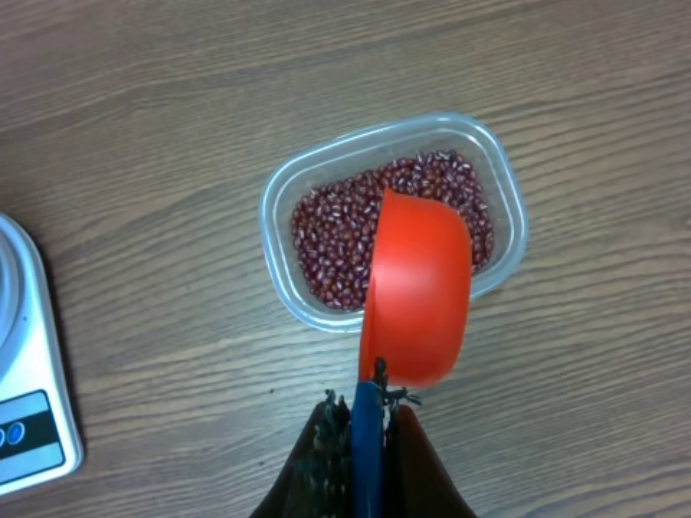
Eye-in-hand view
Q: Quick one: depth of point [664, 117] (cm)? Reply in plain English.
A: Point [664, 117] has a depth from the camera of 34.6 centimetres.
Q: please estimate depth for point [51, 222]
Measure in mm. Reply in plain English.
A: Measured from the camera, point [51, 222] is 386 millimetres away.
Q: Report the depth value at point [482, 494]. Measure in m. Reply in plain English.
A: The estimated depth of point [482, 494] from the camera is 0.320 metres.
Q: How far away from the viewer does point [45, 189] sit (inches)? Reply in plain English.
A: Seen from the camera, point [45, 189] lies at a depth of 15.4 inches.
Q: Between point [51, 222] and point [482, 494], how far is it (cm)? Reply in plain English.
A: The real-world distance between point [482, 494] and point [51, 222] is approximately 38.7 centimetres.
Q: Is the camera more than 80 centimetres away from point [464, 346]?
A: no
